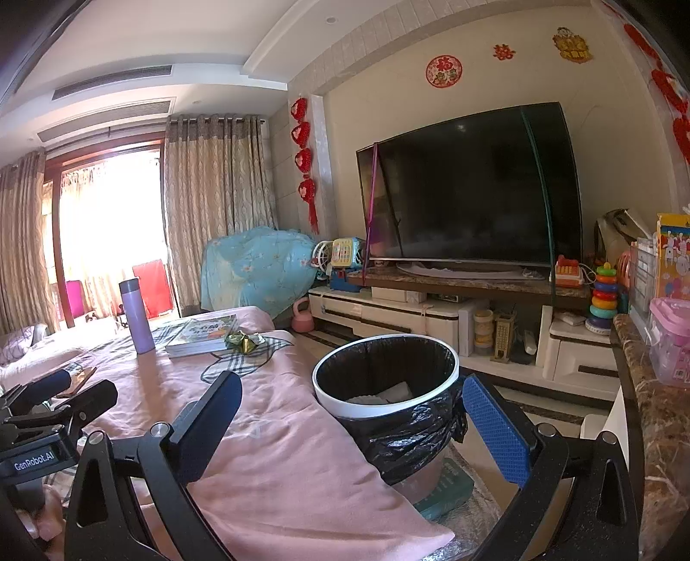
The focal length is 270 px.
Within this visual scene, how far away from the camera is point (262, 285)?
5.831ft

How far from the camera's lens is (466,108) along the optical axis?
104.6 centimetres

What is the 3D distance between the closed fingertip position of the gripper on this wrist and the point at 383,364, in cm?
33.1

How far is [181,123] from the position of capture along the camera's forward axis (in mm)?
1797

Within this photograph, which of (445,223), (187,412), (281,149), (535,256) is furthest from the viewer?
(281,149)

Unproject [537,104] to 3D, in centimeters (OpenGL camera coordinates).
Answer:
(75.9, 77.8, -65.5)

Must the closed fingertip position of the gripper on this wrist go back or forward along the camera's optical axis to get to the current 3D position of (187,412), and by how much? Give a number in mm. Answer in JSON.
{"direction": "back", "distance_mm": 55}

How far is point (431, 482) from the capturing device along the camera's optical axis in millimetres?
328

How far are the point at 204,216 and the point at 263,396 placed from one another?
2440 millimetres

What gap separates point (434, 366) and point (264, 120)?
3093 mm

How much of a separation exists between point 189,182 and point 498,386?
2.819 meters

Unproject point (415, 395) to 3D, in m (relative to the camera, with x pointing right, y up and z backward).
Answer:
(0.109, -0.165, -0.418)

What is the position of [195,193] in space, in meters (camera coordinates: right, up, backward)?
(-1.474, 0.987, -2.096)

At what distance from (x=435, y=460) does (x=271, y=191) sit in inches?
112.59

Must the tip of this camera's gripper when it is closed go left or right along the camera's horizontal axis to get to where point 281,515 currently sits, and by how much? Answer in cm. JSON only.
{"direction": "left", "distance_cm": 5.7}

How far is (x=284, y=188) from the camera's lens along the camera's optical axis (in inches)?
98.20

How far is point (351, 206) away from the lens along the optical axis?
1.875 meters

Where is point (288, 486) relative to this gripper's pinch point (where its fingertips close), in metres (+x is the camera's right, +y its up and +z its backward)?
(-0.056, -0.134, -0.063)

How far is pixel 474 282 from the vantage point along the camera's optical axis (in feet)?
3.389

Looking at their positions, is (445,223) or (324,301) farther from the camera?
(324,301)

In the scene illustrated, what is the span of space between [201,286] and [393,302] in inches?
73.86

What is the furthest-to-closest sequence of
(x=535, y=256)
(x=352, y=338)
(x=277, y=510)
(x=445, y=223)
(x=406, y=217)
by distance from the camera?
(x=352, y=338) > (x=406, y=217) > (x=445, y=223) > (x=535, y=256) > (x=277, y=510)

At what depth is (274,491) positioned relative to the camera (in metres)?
0.185

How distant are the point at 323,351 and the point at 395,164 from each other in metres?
1.170

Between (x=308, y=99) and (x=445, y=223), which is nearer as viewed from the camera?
(x=445, y=223)

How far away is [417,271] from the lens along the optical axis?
1334mm

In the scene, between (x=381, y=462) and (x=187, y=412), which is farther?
(x=381, y=462)
